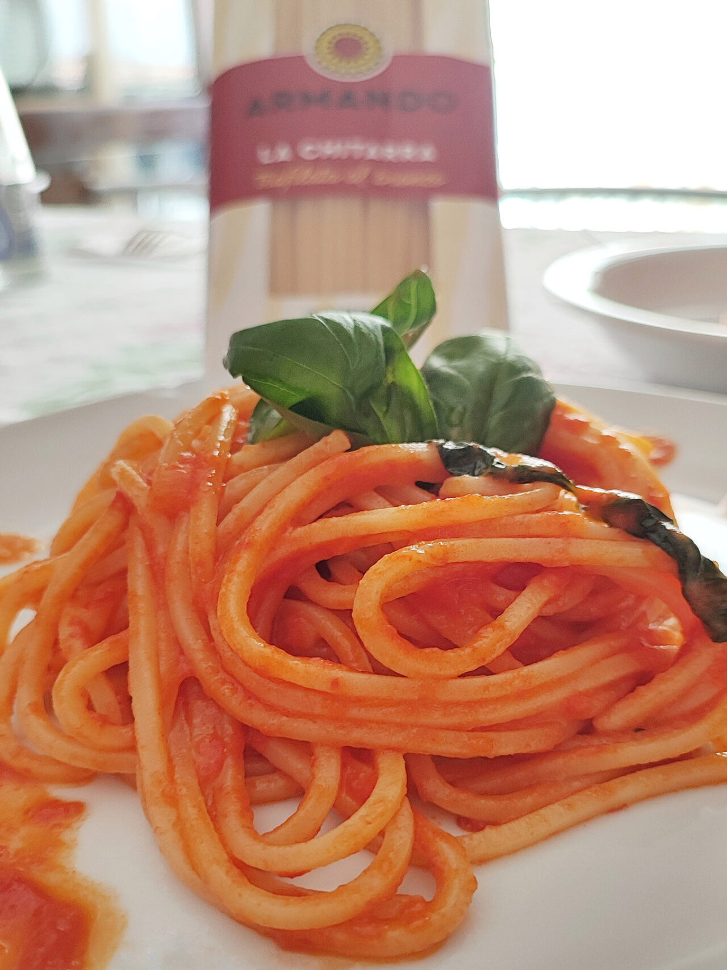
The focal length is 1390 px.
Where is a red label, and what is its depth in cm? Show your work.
Pixel: (353, 130)
Opposite edges: (211, 134), (492, 126)
Span in pixels = √((492 − 211)² + (134 − 126)²) = 281 px
True span ≈ 8.9 cm
Distance = focal length × true span / span in pixels = 1390 × 8.9 / 281 = 44.0 cm
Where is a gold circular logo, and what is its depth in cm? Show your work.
Pixel: (349, 53)
Opposite edges: (313, 49), (388, 59)
Span in pixels = √((388 − 313)² + (59 − 49)²) = 76 px
True span ≈ 2.3 cm
Distance = focal length × true span / span in pixels = 1390 × 2.3 / 76 = 42.1 cm
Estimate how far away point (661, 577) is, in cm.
31.8
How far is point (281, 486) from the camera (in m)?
0.33
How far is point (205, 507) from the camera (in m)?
0.33
